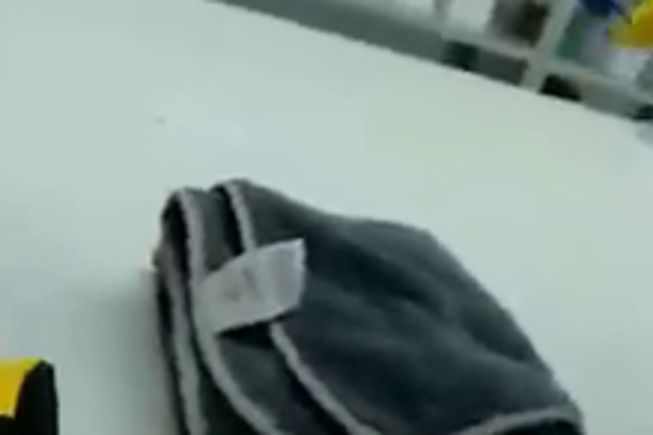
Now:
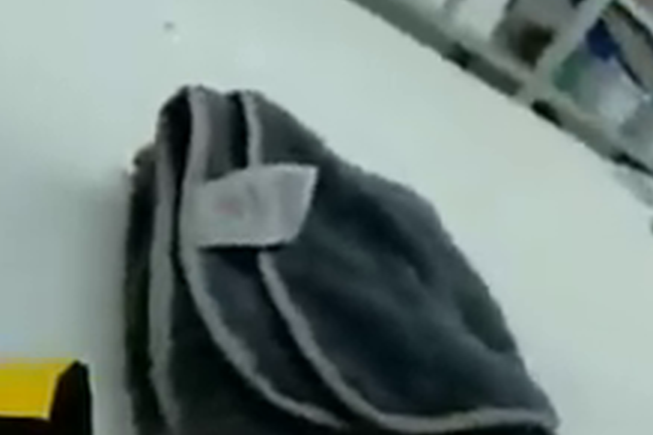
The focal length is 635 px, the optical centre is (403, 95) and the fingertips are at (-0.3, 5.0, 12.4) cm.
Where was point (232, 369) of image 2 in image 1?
[257, 434]
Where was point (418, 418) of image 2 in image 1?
out of view
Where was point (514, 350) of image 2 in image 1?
[529, 351]
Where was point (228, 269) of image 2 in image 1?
[242, 347]
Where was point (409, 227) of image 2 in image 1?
[405, 265]
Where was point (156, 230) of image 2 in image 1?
[176, 326]
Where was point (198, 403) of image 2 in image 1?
out of view
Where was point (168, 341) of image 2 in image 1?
[202, 420]
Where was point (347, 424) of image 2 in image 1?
out of view
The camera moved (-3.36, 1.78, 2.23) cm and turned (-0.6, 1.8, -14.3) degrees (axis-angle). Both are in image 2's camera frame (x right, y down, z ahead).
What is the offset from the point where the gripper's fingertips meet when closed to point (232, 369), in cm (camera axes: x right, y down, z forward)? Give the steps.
In image 1: (257, 434)
Lens distortion: too large to triangulate
Depth by eye ≈ 17.4 cm
Right of the camera ≈ -5.2 cm
Down from the camera ≈ 8.3 cm
From the fingertips = (right, down, depth) − fingertips = (-5.2, 8.3, 17.4) − (-0.3, 5.0, 12.4) = (-4.9, 3.3, 5.0) cm
Between the fingers? no
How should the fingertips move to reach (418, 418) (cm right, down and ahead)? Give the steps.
In image 1: out of view, so can't triangulate
Depth by eye ≈ 19.9 cm
Right of the camera ≈ 0.5 cm
Down from the camera ≈ 11.2 cm
From the fingertips = (right, down, depth) − fingertips = (0.5, 11.2, 19.9) − (-0.3, 5.0, 12.4) = (0.8, 6.2, 7.5) cm
Between the fingers? no
